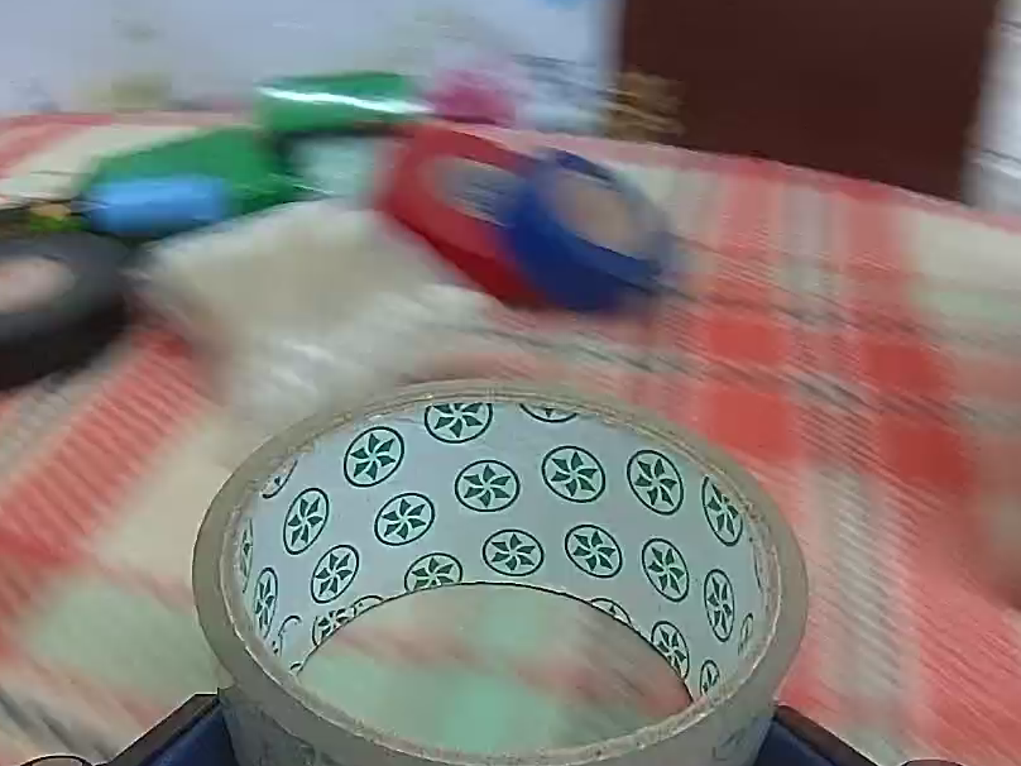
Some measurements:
- In pixel coordinates, is x of the black tape roll at [22, 309] minus x of the blue tape roll at [569, 263] negative or positive?
- negative
- Suppose the blue tape roll at [569, 263] slid a tiny bit left within the picture. Would its on-screen distance from the black tape roll at [22, 309] grow?
- no
